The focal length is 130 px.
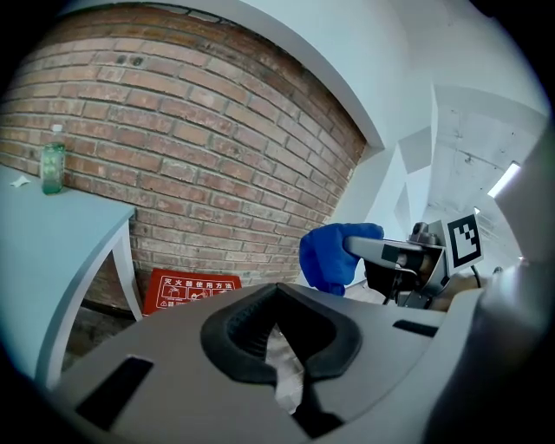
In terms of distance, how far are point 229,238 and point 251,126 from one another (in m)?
0.440

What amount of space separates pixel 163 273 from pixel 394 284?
2.114 ft

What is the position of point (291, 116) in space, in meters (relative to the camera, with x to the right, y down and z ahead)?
(0.052, -0.404, 0.425)

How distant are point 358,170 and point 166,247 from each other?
105.8 centimetres

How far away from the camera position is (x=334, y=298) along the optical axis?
0.075m

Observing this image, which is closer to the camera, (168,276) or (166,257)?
(168,276)

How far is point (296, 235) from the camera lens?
2.348 feet

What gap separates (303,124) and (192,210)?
54.3cm

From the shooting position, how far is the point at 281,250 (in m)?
0.711

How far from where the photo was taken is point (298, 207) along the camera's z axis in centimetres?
63.7

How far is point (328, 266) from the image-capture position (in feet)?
0.572

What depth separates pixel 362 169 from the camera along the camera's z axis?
2.255 feet

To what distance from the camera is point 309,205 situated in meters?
0.666

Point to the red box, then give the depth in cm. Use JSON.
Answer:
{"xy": [189, 290], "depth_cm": 38.9}

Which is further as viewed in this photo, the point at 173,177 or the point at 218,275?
the point at 218,275

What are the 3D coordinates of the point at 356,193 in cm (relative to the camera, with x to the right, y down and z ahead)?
(46.1, -16.3, 69.5)

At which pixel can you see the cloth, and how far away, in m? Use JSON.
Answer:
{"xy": [335, 256], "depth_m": 0.174}

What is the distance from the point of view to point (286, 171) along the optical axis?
20.53 inches
